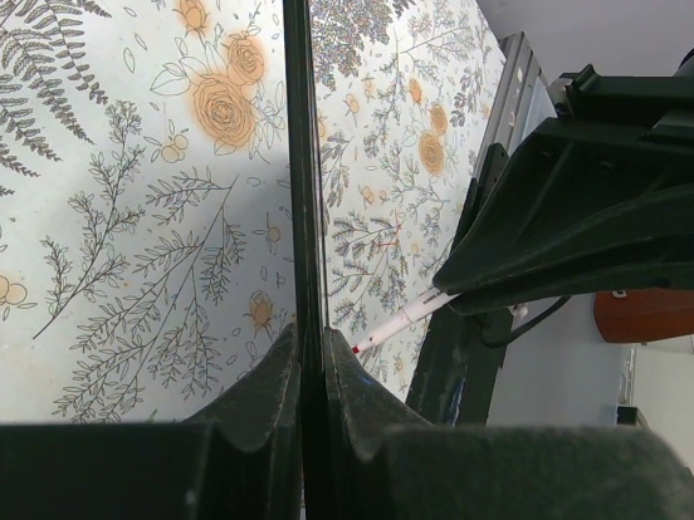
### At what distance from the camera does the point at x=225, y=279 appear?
About 269 mm.

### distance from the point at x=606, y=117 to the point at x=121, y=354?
About 230 mm.

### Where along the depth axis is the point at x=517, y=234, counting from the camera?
About 205 mm.

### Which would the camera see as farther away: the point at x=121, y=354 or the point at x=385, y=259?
The point at x=385, y=259.

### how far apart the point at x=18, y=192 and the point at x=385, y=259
About 247 mm.

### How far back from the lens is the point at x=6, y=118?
About 198 mm.

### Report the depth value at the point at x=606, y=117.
About 201 mm.

